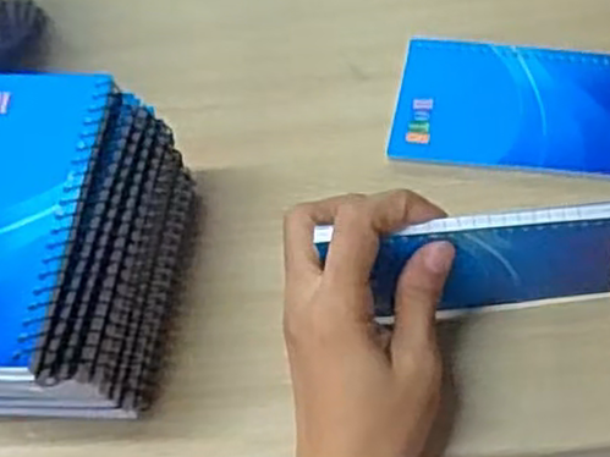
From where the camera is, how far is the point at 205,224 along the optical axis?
1.578ft

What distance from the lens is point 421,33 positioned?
1.675ft

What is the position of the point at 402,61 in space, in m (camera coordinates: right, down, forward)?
(0.058, -0.097, 0.503)

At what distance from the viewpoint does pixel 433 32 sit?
51.0 centimetres

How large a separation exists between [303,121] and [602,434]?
0.231m

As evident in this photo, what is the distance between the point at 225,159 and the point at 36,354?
0.551ft

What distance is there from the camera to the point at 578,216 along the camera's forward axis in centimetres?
35.2

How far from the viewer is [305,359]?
1.211 feet

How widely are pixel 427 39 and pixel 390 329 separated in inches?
8.15

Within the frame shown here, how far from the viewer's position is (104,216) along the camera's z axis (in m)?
0.398

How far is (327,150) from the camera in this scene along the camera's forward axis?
19.16 inches

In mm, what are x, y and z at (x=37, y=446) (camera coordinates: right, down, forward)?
(-116, 98, 448)

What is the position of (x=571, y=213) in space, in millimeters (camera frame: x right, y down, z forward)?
(111, -6, 353)

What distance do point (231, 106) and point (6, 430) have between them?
0.634 feet

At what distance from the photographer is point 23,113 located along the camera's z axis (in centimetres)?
40.5

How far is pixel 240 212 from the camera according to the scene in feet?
1.564
